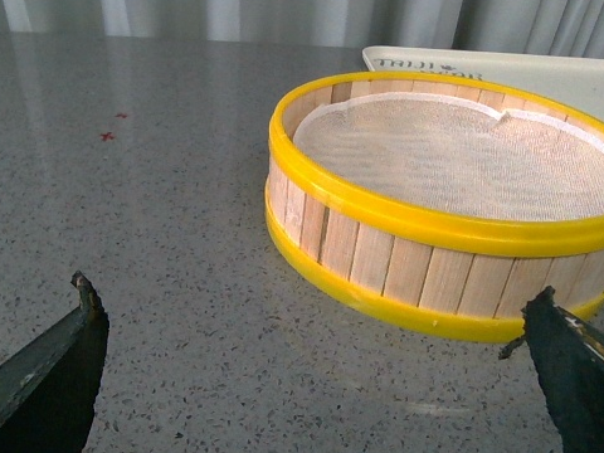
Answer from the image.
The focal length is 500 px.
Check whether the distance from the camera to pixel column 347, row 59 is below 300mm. No
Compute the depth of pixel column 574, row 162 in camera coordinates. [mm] ~332mm
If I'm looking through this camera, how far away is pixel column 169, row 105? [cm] ~48.4cm
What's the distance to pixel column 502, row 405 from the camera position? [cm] ~21.6cm
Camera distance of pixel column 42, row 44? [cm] ~65.2cm
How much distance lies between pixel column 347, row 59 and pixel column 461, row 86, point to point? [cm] ~33.2cm
